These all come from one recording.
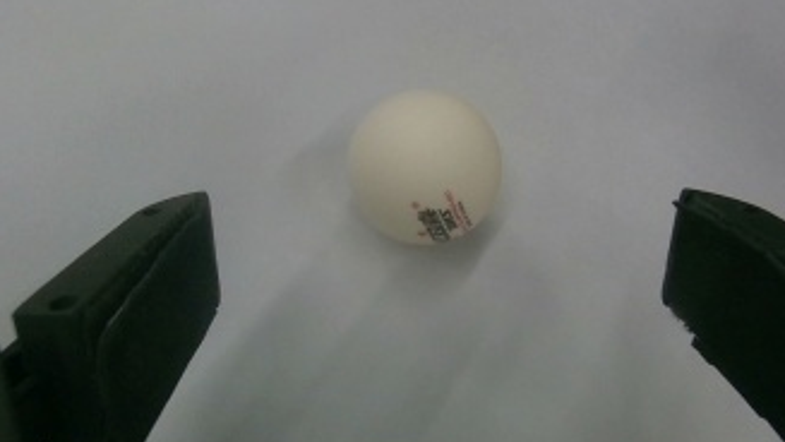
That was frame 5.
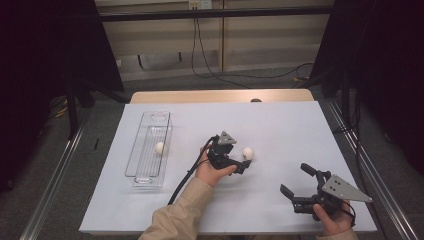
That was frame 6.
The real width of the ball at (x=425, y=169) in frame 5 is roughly 0.037 metres.
